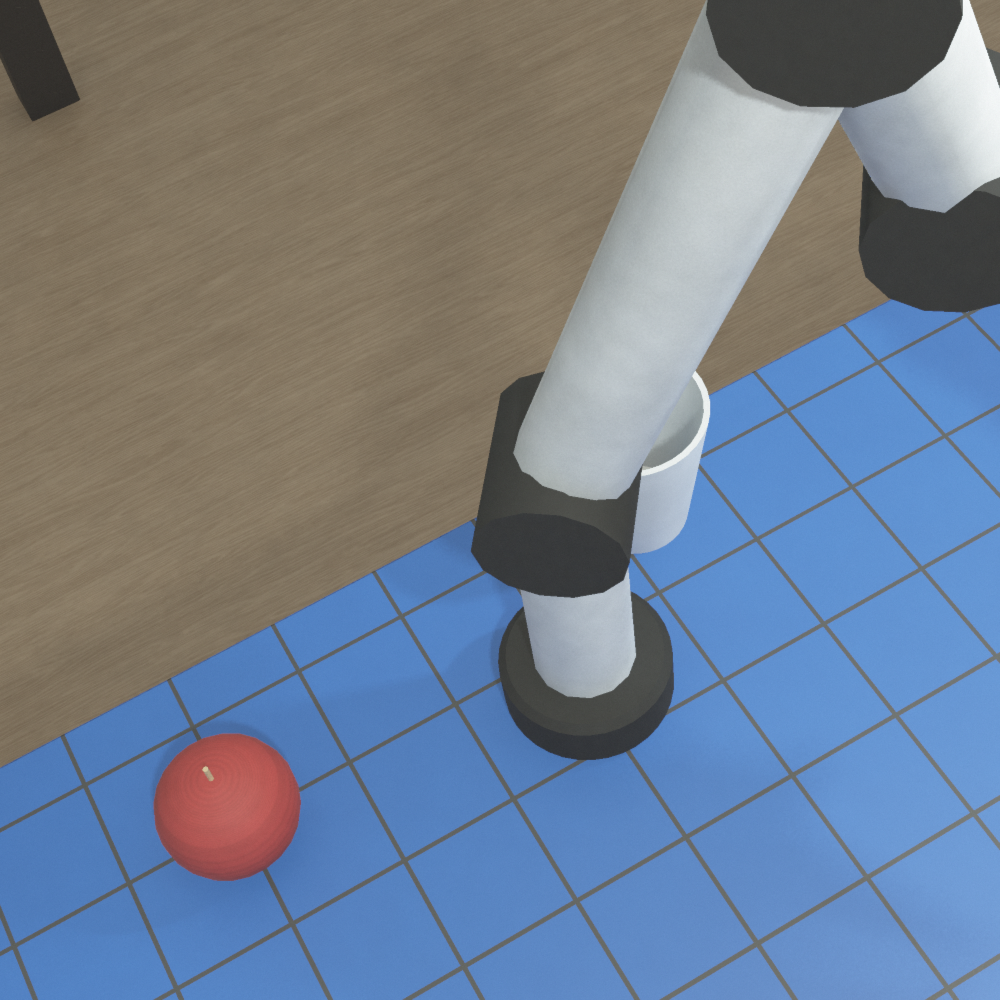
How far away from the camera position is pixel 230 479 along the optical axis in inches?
74.12

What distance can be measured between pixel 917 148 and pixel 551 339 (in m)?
1.420

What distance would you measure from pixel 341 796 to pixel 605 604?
0.179 meters

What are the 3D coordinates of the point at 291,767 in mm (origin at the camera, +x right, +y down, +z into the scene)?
(-102, 131, 836)

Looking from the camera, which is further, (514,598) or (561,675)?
(514,598)

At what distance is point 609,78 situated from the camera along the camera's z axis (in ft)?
7.105

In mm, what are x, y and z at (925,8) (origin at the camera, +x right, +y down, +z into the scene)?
(106, -122, 426)

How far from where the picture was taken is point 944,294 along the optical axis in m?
0.609

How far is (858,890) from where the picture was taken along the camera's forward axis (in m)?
0.771

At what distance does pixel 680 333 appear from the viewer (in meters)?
0.566

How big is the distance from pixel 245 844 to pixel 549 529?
8.72 inches

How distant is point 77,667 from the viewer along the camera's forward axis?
177.1cm

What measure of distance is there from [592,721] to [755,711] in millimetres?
87

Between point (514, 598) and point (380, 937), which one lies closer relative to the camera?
point (380, 937)

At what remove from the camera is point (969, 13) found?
0.496 meters

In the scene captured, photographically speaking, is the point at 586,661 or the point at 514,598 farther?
the point at 514,598

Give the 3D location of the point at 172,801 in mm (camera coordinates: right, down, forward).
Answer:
(-147, 136, 769)

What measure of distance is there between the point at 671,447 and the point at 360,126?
1.384m

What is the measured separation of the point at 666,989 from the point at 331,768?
0.194 meters

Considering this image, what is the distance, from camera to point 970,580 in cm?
85.2

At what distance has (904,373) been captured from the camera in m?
0.926
